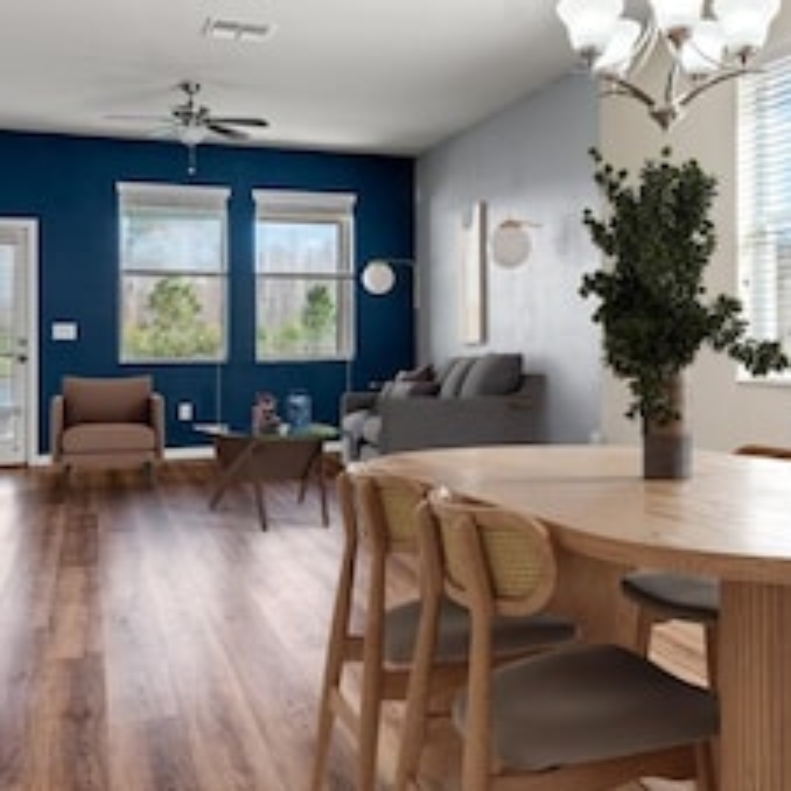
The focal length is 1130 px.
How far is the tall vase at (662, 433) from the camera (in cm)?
218.0
